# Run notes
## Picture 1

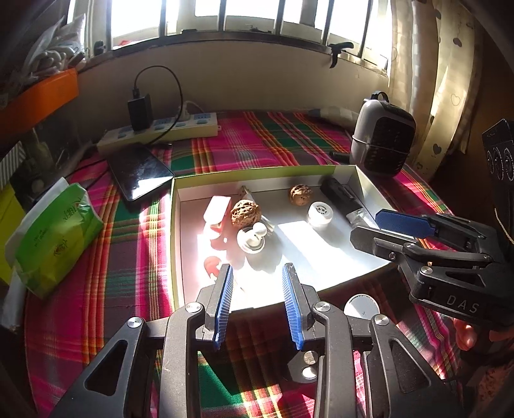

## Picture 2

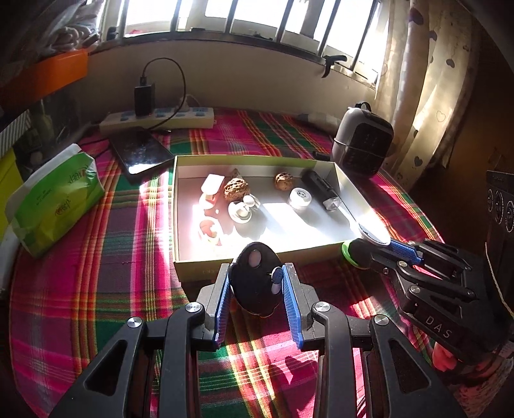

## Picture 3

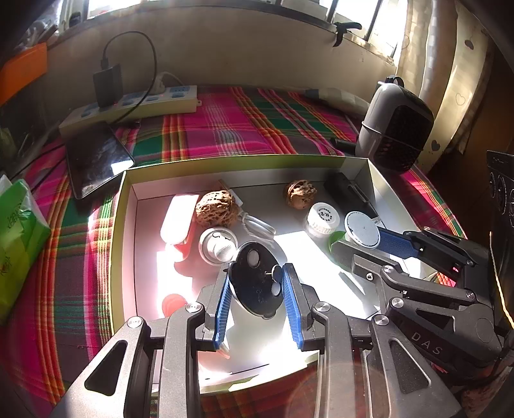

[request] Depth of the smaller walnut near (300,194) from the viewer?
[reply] Roughly 15.5 centimeters from the viewpoint.
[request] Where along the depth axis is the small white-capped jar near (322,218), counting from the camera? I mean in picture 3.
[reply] I'd say 14.9 centimeters.
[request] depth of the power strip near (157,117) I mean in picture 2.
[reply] The camera is 32.6 centimeters from the power strip near (157,117).
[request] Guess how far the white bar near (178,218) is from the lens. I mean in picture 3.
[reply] 11.9 centimeters.
